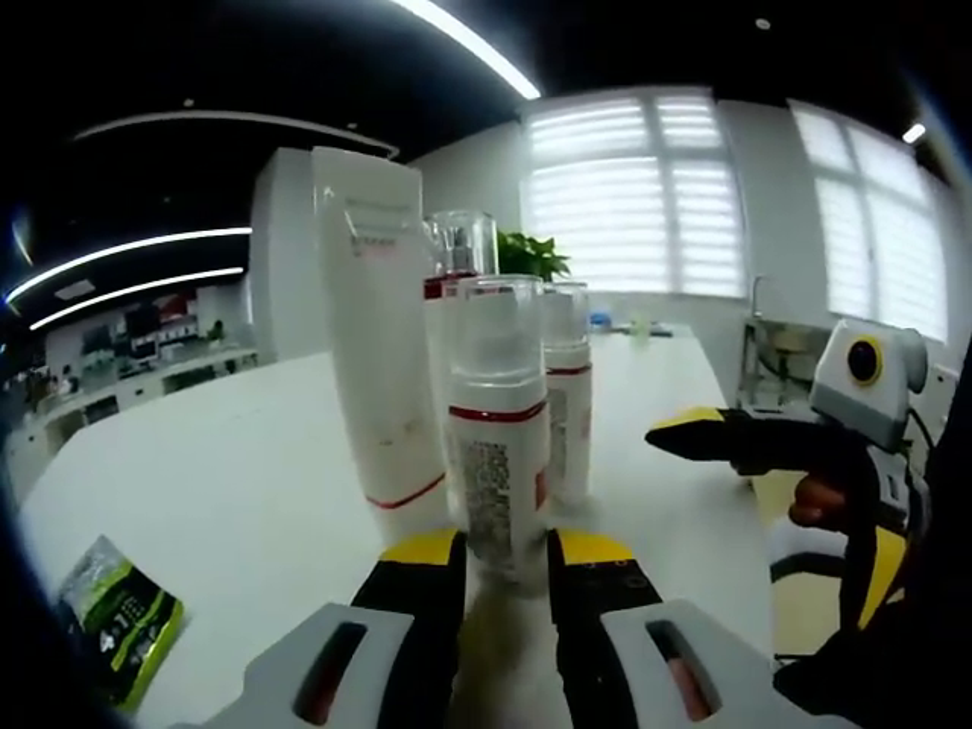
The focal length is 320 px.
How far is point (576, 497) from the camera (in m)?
0.17
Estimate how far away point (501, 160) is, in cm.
226.4
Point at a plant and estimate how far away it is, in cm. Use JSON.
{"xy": [527, 257], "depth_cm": 90.4}
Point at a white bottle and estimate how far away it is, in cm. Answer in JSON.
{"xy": [497, 388], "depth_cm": 9.2}
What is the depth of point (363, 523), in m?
0.17
